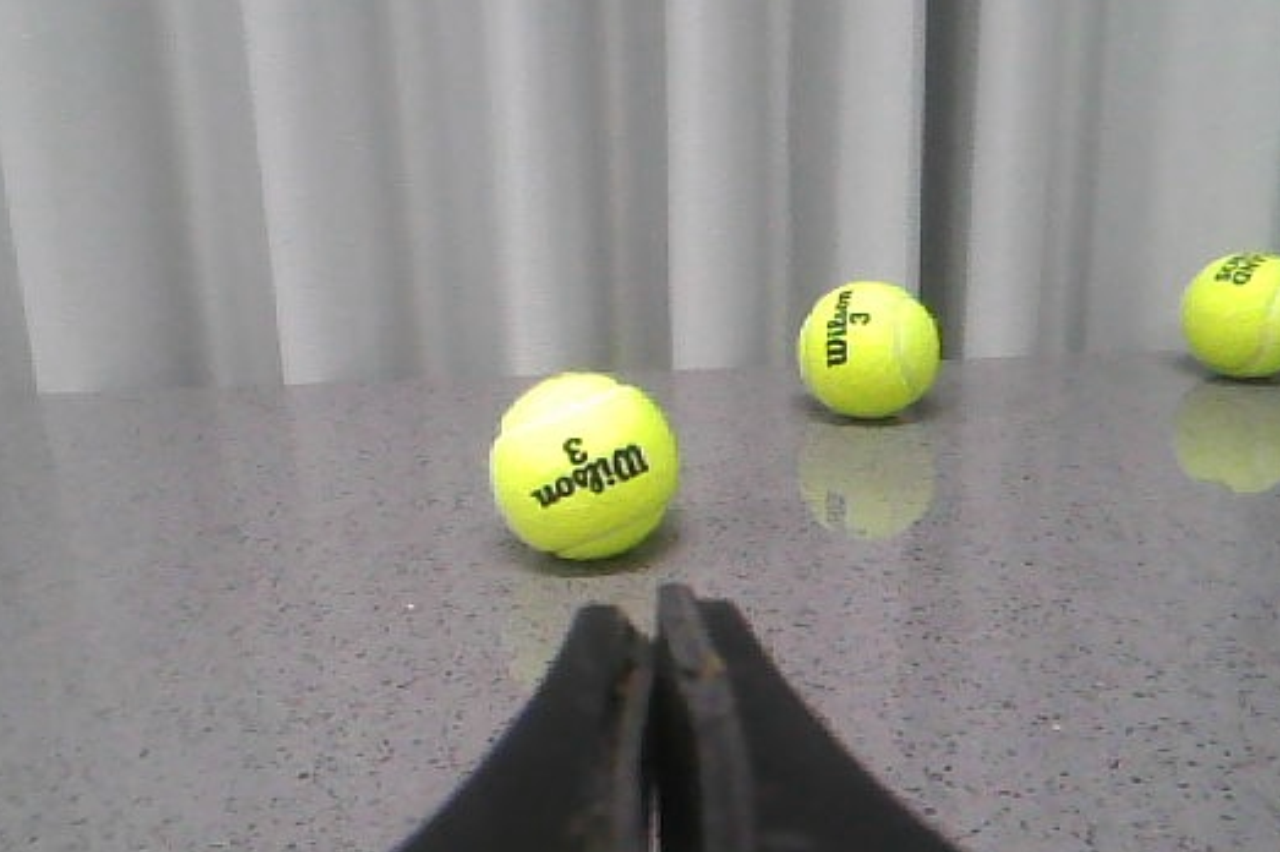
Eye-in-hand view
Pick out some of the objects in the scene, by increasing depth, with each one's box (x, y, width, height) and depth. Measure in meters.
- yellow tennis ball: [489, 372, 189, 189], 0.412 m
- yellow tennis ball: [795, 282, 145, 137], 0.568 m

